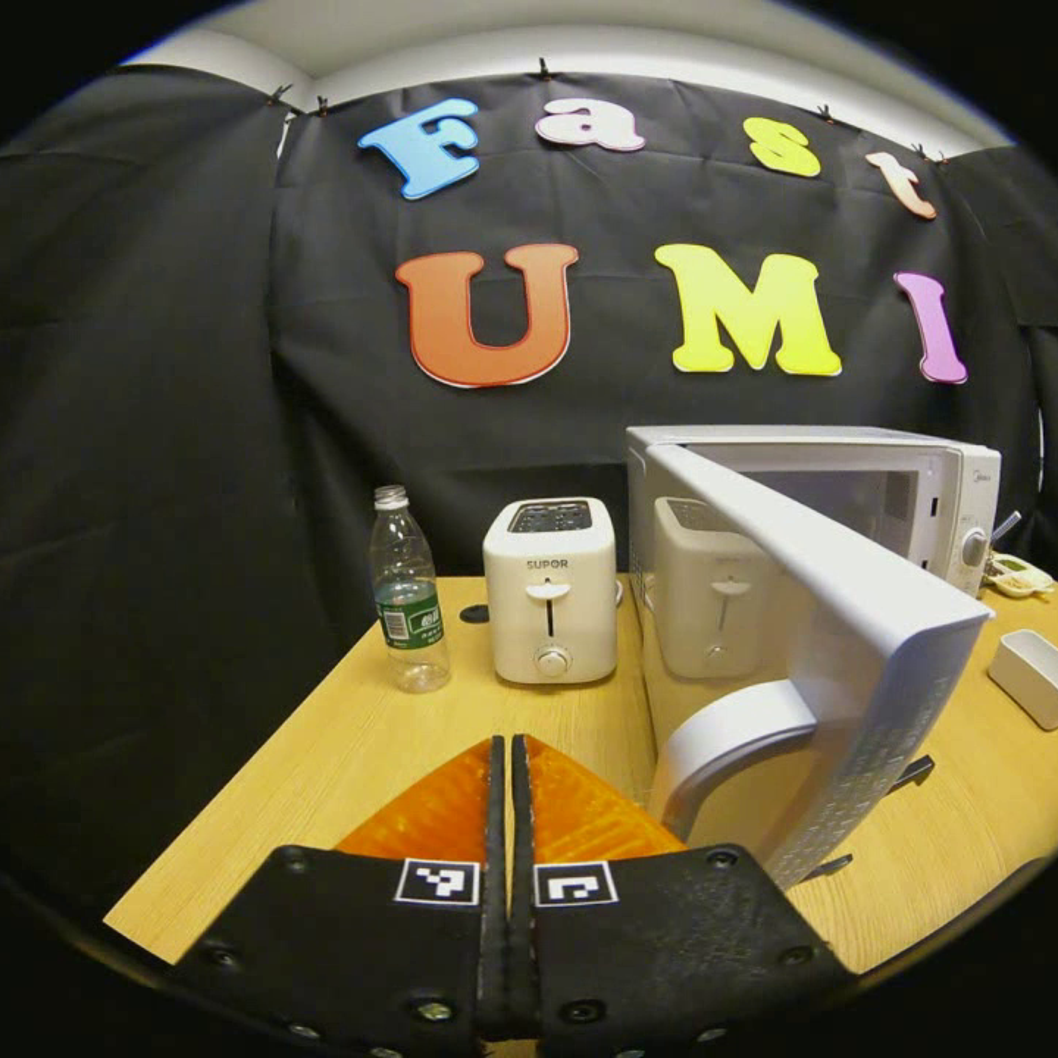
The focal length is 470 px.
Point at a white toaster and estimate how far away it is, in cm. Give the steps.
Position in the image: (550, 575)
Opposite edges: (488, 592), (615, 588)
Apparent size = sqrt((615 - 488)**2 + (592 - 588)**2) = 127 px
True size ~ 11.2 cm
Depth = focal length * true size / apparent size = 470 * 11.2 / 127 = 41.4 cm
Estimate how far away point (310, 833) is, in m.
0.238
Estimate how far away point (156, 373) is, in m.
0.487
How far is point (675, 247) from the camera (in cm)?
65.9
